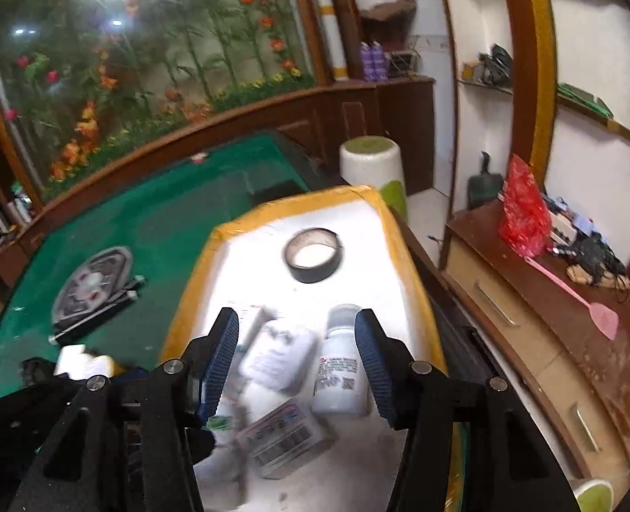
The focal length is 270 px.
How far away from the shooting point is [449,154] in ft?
4.472

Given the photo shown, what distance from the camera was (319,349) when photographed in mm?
194

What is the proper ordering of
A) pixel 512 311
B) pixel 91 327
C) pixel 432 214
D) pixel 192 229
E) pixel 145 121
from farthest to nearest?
1. pixel 432 214
2. pixel 145 121
3. pixel 512 311
4. pixel 192 229
5. pixel 91 327

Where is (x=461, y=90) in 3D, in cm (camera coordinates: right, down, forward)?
(60.0, -65.1, 83.8)

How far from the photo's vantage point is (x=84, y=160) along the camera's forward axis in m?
0.997

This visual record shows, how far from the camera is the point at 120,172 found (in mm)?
1071

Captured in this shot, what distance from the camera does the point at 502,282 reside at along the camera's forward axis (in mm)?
700

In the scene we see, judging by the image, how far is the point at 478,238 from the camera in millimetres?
807

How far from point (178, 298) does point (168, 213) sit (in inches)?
9.23

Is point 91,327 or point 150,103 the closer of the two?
point 91,327

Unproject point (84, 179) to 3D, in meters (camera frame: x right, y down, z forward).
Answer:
(-1.226, -0.406, 1.039)

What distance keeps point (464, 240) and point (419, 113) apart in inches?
34.05

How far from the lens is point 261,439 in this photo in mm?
130

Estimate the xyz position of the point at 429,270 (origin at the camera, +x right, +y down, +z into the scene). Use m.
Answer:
(0.117, 0.015, 0.262)

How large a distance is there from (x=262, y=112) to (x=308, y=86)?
11.37 inches

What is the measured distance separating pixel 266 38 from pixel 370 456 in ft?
5.044

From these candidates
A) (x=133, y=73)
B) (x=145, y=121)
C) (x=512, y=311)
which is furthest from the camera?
(x=145, y=121)

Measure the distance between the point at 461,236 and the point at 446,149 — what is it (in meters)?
0.811

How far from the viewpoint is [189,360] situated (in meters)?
0.076

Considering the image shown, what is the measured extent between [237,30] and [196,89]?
14.69 inches

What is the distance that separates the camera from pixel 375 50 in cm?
103.9

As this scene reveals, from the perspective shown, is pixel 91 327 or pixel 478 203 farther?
pixel 478 203

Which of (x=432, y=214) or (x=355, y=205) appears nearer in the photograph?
(x=355, y=205)
